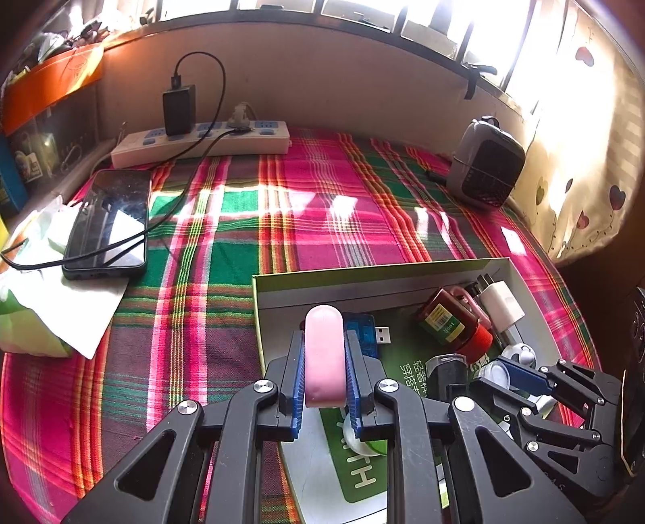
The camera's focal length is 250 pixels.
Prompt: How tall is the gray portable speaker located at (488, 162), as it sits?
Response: Around 12.7 centimetres.

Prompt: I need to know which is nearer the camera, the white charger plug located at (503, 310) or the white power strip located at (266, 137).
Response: The white charger plug.

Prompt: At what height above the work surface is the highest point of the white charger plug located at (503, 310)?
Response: Around 3.4 centimetres.

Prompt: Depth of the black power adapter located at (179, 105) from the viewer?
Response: Around 22.7 centimetres.

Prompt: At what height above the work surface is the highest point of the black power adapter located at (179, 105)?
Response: Around 9.3 centimetres.

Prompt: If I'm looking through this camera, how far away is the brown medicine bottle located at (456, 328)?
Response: Around 14.5 centimetres.

